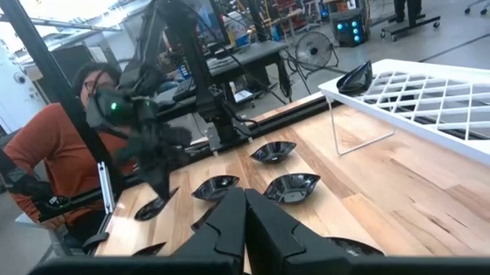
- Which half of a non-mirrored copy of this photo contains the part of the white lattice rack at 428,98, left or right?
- Right.
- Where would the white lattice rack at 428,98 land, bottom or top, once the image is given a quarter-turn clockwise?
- Bottom.
